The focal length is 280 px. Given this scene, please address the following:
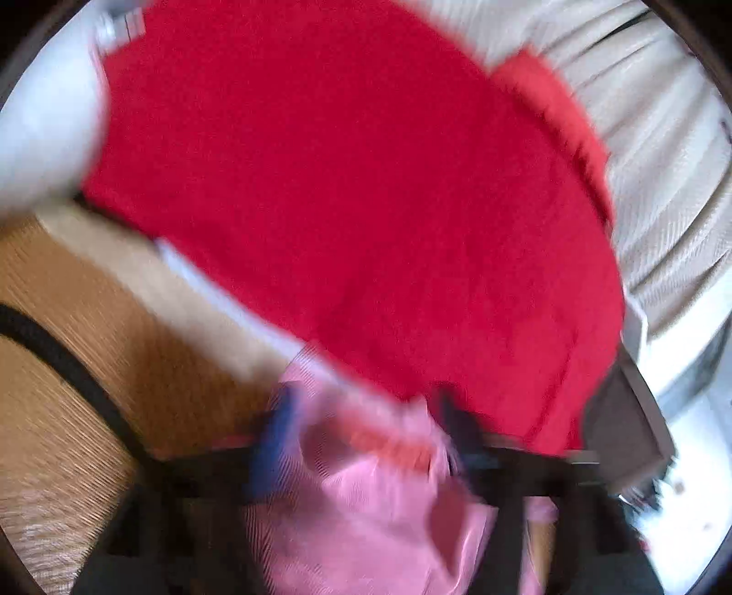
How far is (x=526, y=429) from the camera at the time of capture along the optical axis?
506mm

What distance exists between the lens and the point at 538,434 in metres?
0.52

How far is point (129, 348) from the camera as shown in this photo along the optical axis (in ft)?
0.65

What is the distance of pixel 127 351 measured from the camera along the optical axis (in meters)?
0.20
